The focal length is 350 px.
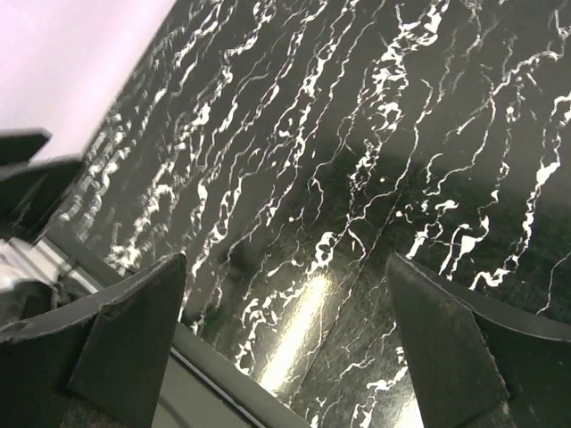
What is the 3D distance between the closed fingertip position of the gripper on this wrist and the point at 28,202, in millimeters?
265

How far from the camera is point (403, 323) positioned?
12.8 centimetres

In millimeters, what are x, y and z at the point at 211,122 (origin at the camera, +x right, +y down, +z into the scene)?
(-127, -155, 568)

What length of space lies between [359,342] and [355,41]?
1.363 ft

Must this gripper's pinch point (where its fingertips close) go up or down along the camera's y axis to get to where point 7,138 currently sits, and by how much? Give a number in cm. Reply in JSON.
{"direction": "up", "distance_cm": 9.4}

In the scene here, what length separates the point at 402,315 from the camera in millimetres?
129

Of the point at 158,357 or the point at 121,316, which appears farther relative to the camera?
the point at 158,357

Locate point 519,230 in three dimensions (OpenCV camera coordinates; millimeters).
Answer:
(238, 13, 357)

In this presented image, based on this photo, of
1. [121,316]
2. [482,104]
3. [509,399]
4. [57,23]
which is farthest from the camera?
[57,23]

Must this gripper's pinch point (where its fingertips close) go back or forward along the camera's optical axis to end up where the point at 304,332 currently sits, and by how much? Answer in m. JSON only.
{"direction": "forward", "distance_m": 0.262}

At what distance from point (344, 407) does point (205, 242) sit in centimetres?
27.8

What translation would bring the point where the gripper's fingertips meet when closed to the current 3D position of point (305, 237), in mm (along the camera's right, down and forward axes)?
(23, 6, 297)

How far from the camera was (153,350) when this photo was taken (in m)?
0.114

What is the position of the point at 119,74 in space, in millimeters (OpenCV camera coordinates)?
(-346, -292, 705)

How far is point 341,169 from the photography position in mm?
455

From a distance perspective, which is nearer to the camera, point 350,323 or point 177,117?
point 350,323

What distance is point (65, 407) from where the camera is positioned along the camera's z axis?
71 millimetres

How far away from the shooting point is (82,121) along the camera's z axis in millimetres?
689

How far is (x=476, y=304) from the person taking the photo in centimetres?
9.0

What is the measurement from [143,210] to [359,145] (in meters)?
0.358

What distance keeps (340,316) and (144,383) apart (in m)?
0.317

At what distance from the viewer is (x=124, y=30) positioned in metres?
0.686

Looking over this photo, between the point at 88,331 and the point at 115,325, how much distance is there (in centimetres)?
1.2

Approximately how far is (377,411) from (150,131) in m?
0.555

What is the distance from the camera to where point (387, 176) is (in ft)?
1.406

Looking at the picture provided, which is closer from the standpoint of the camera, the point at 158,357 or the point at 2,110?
the point at 158,357

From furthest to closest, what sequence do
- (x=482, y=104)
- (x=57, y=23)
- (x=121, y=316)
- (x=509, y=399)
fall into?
(x=57, y=23)
(x=482, y=104)
(x=121, y=316)
(x=509, y=399)
